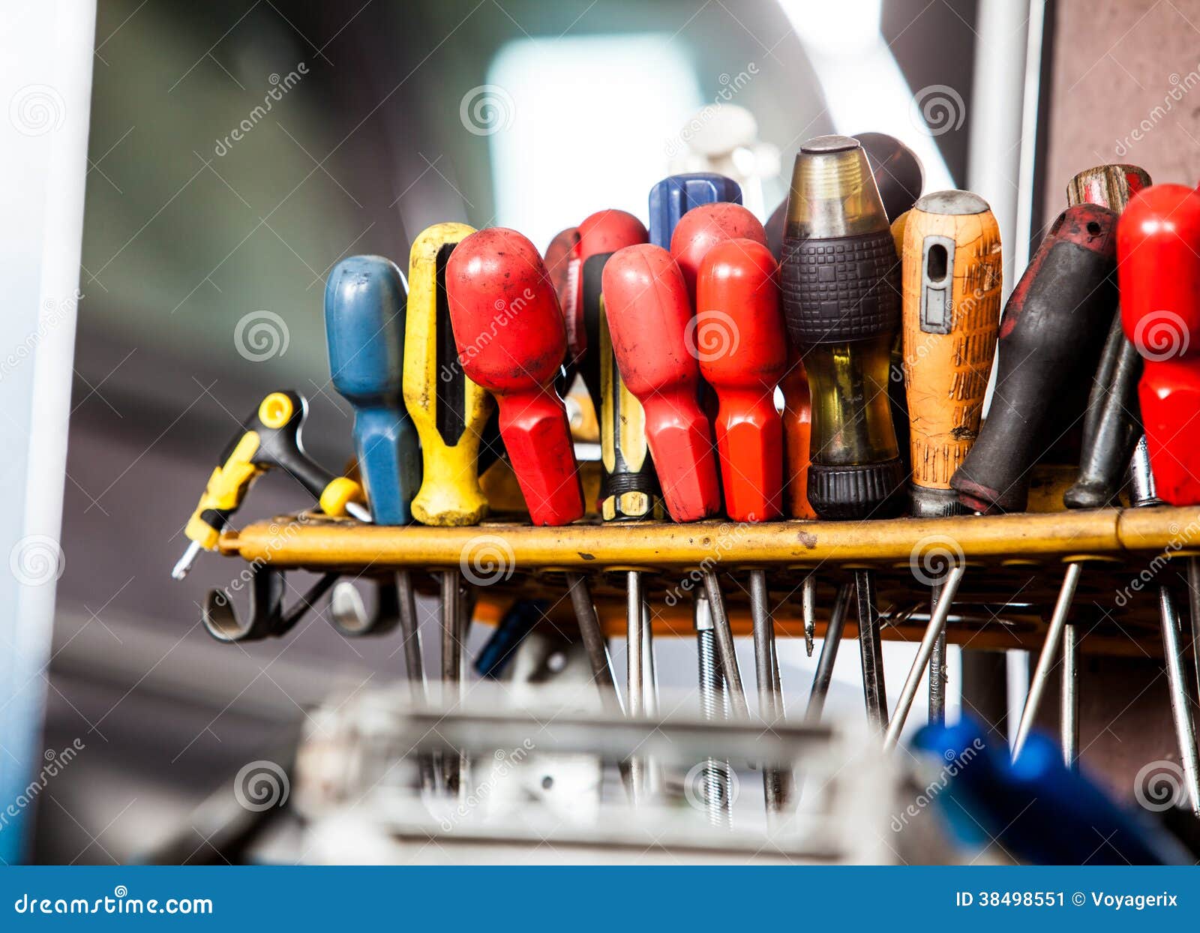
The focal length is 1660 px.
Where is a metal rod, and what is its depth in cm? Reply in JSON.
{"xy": [767, 685], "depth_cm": 53.9}
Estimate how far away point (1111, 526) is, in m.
0.49
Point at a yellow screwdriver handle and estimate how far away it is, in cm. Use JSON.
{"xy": [948, 334], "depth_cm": 52.1}
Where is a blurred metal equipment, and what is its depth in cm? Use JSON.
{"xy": [576, 752], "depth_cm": 34.4}
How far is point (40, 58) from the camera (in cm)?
79.7
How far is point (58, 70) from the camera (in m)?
0.80
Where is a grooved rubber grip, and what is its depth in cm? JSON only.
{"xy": [1044, 355], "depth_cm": 51.5}
